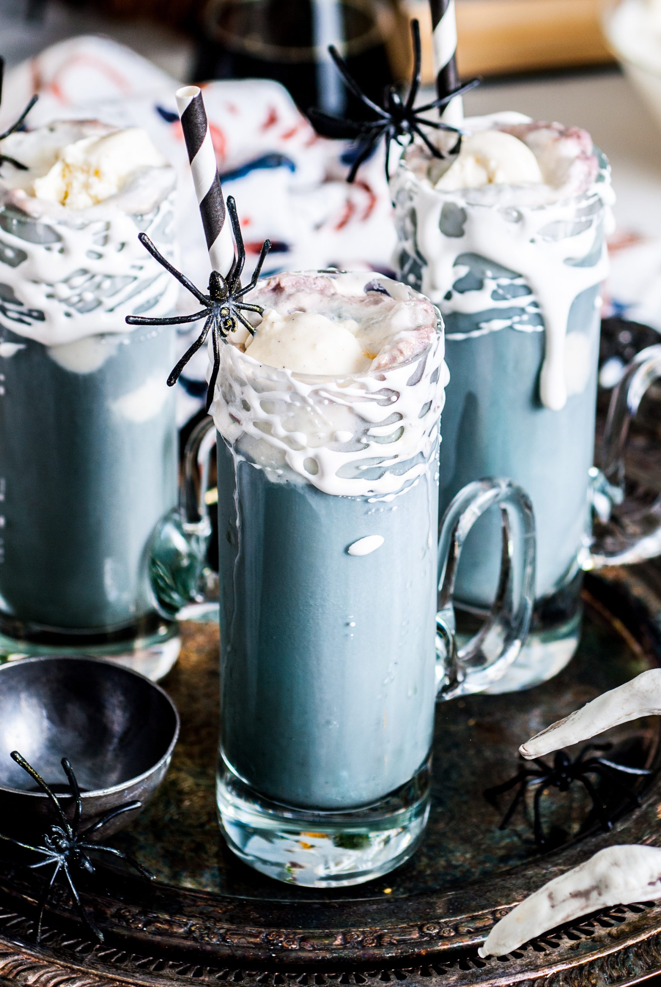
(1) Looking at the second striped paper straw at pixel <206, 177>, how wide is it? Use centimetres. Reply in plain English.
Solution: Maybe 0.6 centimetres.
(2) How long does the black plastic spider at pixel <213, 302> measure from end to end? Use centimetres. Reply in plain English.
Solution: I'd guess 5.0 centimetres.
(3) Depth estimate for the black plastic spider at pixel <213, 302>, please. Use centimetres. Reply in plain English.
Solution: I'd say 46.2 centimetres.
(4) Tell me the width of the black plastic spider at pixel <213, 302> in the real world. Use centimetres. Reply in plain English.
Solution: 3.5 centimetres or so.
